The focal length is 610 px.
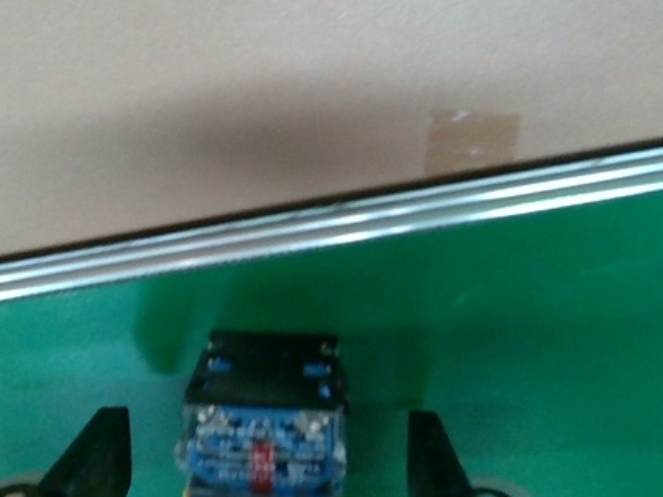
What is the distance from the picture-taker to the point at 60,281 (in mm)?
149

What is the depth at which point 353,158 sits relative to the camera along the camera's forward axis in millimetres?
204

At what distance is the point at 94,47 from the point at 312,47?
0.073 m

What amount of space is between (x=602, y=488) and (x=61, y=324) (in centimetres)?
14.4

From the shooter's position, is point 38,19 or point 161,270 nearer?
point 161,270

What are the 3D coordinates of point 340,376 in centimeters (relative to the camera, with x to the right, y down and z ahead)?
(0.2, 2.8, 13.6)

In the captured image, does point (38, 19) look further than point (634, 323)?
Yes

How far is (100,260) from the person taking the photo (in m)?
0.158

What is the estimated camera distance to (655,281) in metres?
0.138

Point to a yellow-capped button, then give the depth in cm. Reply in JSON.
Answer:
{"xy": [264, 440], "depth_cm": 12.3}

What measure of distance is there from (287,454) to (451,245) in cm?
5.7

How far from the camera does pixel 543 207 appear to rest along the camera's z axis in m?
0.135

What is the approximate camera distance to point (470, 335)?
0.146 m

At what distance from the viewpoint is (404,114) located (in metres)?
0.198

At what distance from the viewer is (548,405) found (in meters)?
0.151

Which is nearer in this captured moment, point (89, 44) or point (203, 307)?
point (203, 307)

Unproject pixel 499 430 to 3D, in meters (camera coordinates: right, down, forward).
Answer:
(0.042, 0.046, 0.154)

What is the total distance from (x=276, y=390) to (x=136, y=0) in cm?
13.6
